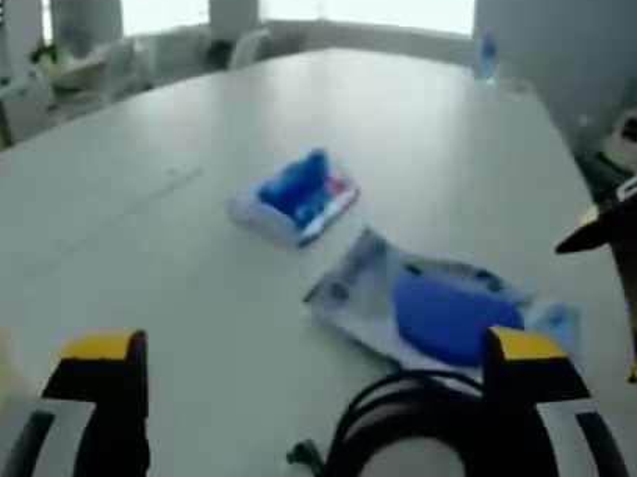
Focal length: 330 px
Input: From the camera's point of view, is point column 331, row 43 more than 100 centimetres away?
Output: Yes.
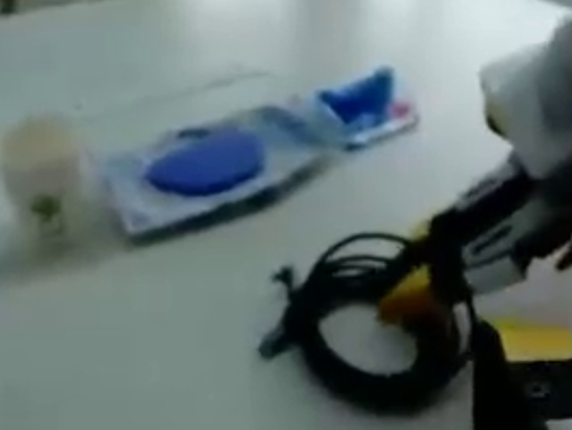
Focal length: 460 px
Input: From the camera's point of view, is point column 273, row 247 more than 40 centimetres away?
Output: No.
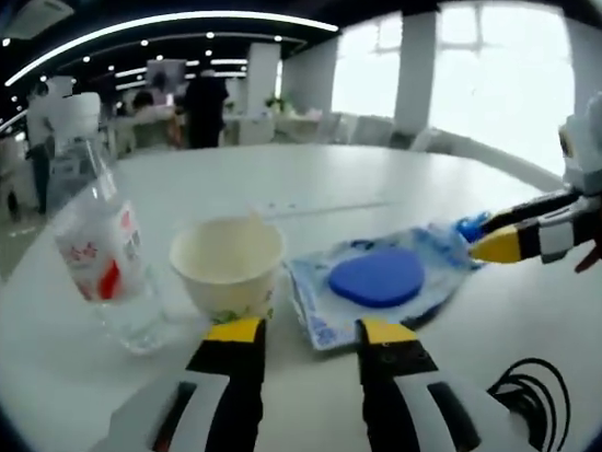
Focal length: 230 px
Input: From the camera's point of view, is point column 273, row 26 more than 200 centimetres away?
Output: Yes.
